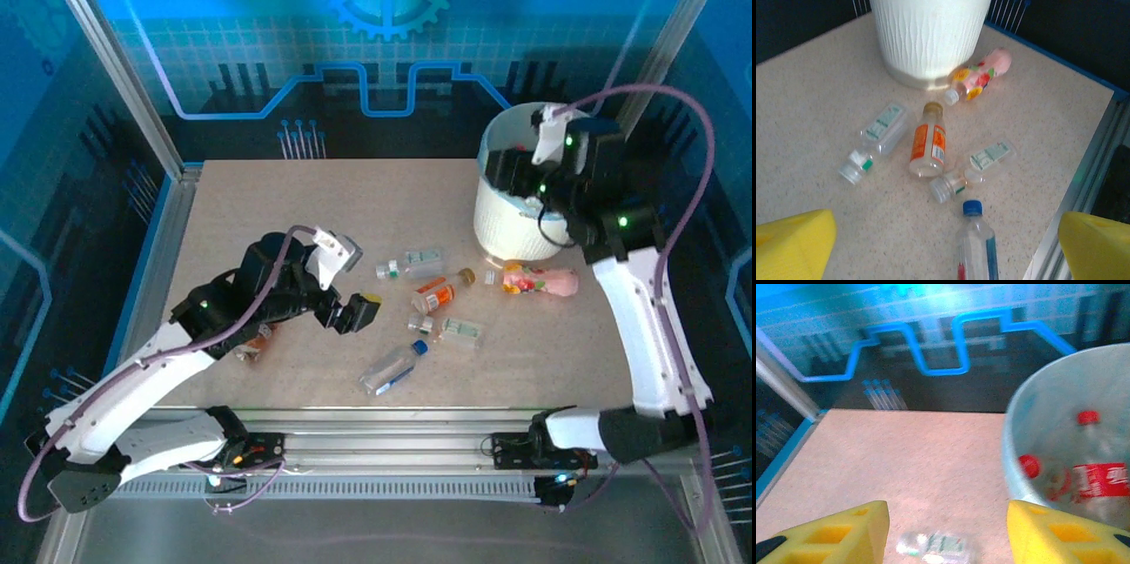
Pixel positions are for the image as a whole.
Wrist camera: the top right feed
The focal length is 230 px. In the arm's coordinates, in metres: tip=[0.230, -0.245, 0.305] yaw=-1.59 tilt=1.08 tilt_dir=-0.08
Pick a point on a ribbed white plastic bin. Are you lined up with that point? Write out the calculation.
Ribbed white plastic bin: at (928, 36)
Spot straight below the gripper: (922, 274)
Gap right in the picture ≈ -0.018 m (measured in the arm's xy plane; from this camera angle, the point appears right of the landing spot)
Gap up in the picture ≈ 0.368 m
Picture right, in the arm's axes = (cos(yaw), sin(yaw)) = (cos(-1.59), sin(-1.59)) = (-0.019, -1.000)
Picture up, in the arm's axes = (-sin(yaw), cos(yaw)) = (1.000, -0.019)
Move = gap right * picture right + gap up * picture up = -0.018 * (-0.019, -1.000) + 0.368 * (1.000, -0.019) = (0.368, 0.011) m
Goal = tip + move = (0.230, -0.245) + (0.368, 0.011) = (0.598, -0.234) m
Length of the move = sqrt(0.368^2 + 0.011^2) = 0.368 m
Lined up (within 0.02 m)? 0.368 >= 0.02, so no
